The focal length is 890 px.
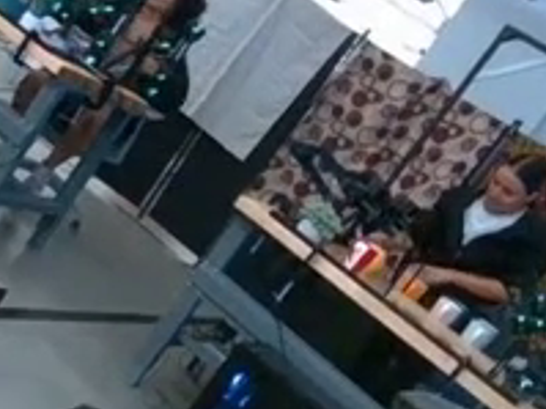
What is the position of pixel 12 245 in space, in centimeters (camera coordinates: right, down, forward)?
(-115.2, 17.6, 383.3)

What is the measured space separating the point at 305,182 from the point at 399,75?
180.2cm

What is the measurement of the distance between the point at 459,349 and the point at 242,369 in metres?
0.686

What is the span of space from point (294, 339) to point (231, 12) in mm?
3044

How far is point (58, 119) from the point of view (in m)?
3.799

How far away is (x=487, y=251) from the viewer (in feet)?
11.422

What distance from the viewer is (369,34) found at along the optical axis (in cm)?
522.6

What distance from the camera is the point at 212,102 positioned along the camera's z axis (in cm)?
567.9

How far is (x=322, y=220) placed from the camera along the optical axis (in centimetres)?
339.0

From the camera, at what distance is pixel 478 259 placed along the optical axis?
3456 millimetres

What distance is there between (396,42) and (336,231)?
2.021 meters

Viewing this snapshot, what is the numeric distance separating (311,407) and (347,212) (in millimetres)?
897

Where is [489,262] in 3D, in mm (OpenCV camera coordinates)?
(756, 217, 3468)

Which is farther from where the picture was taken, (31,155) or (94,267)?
(94,267)

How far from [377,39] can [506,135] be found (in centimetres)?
85.0

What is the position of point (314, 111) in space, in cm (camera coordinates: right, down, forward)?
(21.1, -54.2, 550.8)

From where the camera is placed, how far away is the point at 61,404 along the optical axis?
9.166 ft

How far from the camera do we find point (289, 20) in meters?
5.632

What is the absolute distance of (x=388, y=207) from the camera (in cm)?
357.2
